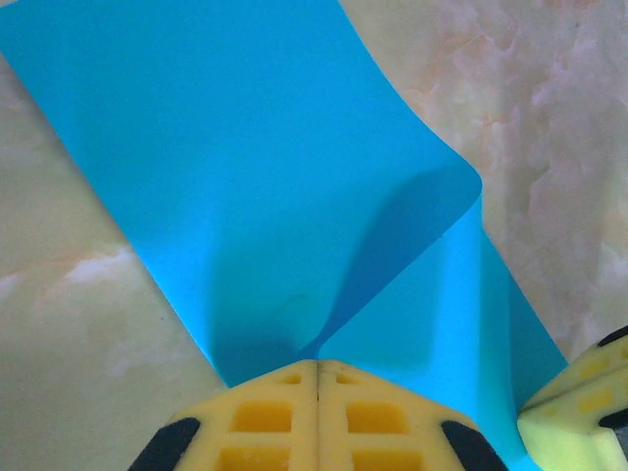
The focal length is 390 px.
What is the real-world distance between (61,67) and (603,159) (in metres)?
0.210

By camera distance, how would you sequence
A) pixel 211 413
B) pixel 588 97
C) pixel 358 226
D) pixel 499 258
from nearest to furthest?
pixel 211 413 → pixel 358 226 → pixel 499 258 → pixel 588 97

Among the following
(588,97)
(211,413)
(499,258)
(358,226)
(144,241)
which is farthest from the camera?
(588,97)

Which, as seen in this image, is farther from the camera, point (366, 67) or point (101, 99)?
point (366, 67)

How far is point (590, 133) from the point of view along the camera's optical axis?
0.174 m

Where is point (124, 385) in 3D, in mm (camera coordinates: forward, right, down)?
(84, -42, 33)

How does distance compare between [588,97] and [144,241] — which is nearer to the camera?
[144,241]

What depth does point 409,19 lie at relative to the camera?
0.144m

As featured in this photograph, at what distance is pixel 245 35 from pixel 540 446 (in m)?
0.148

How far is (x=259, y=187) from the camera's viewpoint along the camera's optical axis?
0.103 m

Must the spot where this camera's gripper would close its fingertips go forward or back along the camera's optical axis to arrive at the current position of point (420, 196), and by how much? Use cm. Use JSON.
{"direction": "forward", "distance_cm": 2.5}

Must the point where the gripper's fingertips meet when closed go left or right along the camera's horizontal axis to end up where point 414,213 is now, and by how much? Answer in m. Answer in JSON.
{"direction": "right", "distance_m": 0.029}

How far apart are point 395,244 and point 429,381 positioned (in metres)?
0.039

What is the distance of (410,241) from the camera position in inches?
4.41

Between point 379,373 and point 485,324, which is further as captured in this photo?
point 485,324

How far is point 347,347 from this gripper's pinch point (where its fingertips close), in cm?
1.0

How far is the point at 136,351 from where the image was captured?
0.284 ft

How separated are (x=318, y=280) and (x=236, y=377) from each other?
0.104 feet

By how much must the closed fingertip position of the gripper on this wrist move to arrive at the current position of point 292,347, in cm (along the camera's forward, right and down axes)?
(0.2, -0.6, -0.1)

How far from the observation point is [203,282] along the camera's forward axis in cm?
9.3

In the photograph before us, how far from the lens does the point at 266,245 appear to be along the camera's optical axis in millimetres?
100

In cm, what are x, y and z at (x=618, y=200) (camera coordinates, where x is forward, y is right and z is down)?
(17.2, 13.7, -1.6)

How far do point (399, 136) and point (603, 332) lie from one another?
0.113 metres

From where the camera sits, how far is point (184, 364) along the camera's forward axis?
0.295ft

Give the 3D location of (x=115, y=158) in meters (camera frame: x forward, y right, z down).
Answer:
(0.091, -0.047, -0.018)

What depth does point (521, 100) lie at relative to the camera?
160 millimetres
